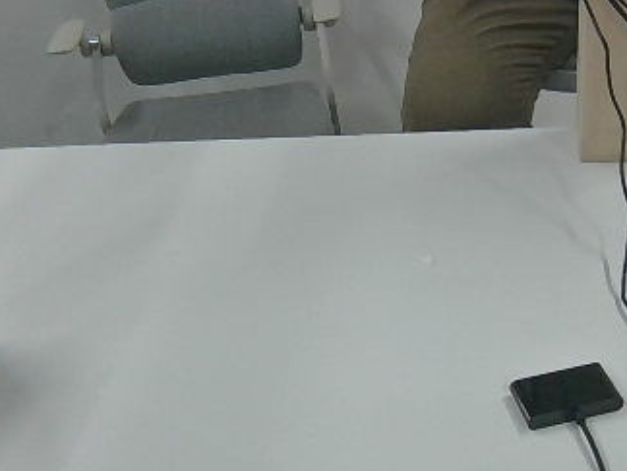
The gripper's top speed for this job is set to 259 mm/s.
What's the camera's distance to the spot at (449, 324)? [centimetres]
75.7 centimeters
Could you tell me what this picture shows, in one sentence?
A mostly bare white table with a small black device and some cables on its right side, with a grey chair and part of a person in brown trousers beyond it.
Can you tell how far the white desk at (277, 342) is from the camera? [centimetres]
77.1 centimeters
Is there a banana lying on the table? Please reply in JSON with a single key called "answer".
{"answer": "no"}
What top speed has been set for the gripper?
259 mm/s
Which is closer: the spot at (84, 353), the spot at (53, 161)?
the spot at (84, 353)
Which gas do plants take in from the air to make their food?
Carbon dioxide
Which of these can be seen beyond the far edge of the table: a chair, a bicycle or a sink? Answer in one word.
Chair
